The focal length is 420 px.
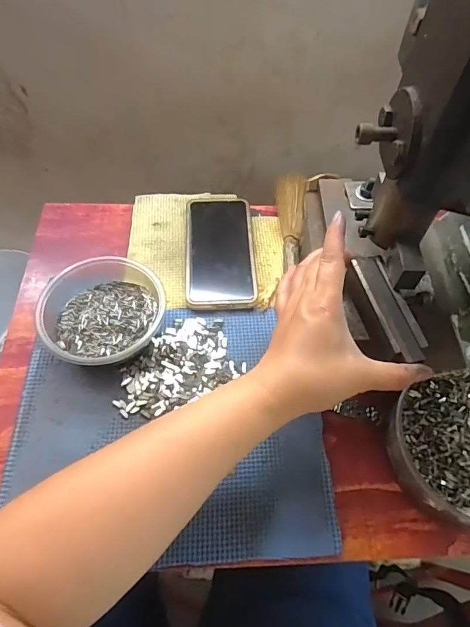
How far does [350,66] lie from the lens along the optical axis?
524mm

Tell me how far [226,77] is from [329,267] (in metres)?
0.394

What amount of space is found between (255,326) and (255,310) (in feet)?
0.062

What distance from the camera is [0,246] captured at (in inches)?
38.22

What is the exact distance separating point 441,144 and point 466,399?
252 millimetres

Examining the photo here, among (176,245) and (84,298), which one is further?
(176,245)

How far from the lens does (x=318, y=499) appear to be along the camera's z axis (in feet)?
1.167

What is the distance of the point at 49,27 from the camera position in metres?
0.545

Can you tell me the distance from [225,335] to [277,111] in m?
0.364

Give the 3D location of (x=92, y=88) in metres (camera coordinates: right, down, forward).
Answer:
(-0.207, -0.328, 0.619)

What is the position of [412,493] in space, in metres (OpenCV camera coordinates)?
(0.154, 0.156, 0.365)

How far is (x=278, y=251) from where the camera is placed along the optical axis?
0.498 m

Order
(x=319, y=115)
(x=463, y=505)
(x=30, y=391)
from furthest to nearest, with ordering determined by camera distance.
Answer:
1. (x=319, y=115)
2. (x=30, y=391)
3. (x=463, y=505)

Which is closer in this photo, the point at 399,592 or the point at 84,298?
the point at 84,298

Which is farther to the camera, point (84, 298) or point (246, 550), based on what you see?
point (84, 298)

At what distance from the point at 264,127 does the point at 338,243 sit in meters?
0.383

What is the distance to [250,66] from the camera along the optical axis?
55.6cm

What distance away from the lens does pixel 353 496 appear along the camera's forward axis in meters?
0.366

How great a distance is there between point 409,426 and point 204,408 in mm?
202

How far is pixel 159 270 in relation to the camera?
1.572 feet

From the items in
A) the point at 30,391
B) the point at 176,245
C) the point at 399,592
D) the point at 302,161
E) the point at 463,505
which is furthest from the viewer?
the point at 399,592

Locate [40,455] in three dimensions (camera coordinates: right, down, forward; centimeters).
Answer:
(-16.8, 12.3, 37.3)

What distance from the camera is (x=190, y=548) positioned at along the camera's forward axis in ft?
1.084
